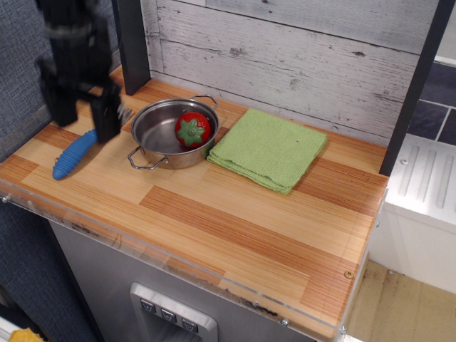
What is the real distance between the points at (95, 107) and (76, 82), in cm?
2.9
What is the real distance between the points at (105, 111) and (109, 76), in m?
0.03
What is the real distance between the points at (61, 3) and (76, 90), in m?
0.09
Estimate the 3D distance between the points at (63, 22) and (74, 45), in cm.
2.0
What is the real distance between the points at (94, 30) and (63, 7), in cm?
3.6
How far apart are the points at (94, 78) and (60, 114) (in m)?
0.07
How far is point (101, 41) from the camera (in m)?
0.40
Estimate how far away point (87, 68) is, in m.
0.39
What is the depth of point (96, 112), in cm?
39.4
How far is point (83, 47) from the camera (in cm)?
38.0
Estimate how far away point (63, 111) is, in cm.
44.0
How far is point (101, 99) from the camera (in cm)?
39.1
